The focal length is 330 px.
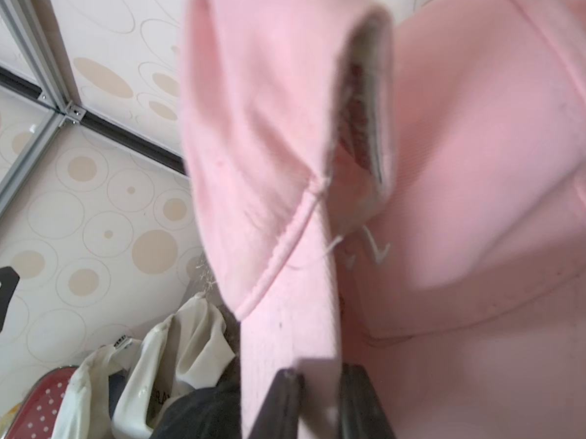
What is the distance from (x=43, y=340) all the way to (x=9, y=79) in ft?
1.748

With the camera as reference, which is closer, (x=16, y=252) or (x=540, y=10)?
(x=540, y=10)

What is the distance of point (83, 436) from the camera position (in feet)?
1.105

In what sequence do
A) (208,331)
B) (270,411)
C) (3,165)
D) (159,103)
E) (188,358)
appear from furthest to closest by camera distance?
1. (3,165)
2. (159,103)
3. (208,331)
4. (188,358)
5. (270,411)

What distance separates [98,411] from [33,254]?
568 millimetres

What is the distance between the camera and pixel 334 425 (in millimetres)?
84

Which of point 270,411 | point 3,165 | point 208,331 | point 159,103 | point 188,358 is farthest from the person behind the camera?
point 3,165

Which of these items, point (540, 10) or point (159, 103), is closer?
point (540, 10)

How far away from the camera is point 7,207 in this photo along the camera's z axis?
29.68 inches

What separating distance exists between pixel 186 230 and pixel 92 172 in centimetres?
25.2

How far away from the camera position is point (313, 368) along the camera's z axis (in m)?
0.089

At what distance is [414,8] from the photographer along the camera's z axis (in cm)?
28.2

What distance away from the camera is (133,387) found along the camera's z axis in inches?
13.92

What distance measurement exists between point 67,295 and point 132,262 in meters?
0.141

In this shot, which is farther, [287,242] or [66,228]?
[66,228]

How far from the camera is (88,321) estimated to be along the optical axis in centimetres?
81.8

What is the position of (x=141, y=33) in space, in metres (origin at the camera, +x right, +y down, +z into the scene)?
(-0.215, -0.251, 0.477)

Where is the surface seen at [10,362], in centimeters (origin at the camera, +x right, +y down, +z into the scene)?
(-58.3, 27.3, 76.0)

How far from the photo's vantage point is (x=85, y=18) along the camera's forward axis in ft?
1.606

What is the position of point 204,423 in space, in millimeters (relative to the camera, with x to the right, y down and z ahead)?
(-51, 111, 207)

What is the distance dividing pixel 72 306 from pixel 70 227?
6.62 inches

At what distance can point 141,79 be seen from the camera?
0.600 meters
